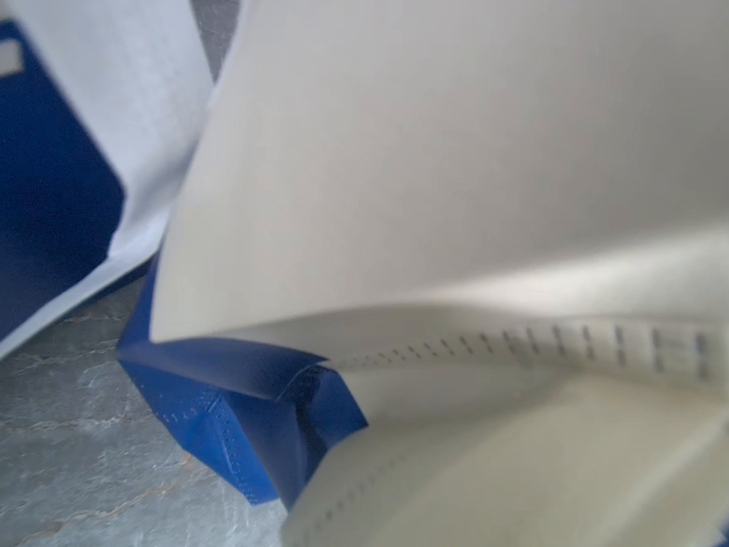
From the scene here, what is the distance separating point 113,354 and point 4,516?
8.5 cm

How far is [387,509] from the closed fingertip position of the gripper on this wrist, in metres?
0.039

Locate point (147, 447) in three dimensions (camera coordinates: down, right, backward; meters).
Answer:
(0.104, -0.139, -0.190)

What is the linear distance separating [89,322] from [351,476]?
0.220 meters

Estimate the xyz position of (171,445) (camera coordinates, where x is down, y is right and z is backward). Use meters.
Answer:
(0.106, -0.127, -0.197)

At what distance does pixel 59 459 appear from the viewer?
0.170 meters

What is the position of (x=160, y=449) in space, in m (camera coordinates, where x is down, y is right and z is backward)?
(0.107, -0.133, -0.193)

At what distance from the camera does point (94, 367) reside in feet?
0.621

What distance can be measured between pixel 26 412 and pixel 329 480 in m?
0.213

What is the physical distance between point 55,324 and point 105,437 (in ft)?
0.240

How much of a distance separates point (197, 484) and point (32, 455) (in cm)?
9.0

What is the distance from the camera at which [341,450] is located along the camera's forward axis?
0.247 feet

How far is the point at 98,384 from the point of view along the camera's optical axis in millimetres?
188

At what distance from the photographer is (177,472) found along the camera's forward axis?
19.4cm

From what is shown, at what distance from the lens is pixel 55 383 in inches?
7.02

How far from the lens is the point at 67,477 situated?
6.66 inches

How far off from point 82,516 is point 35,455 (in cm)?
4.2

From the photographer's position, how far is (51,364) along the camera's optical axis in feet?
0.591

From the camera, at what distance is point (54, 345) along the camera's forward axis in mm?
183
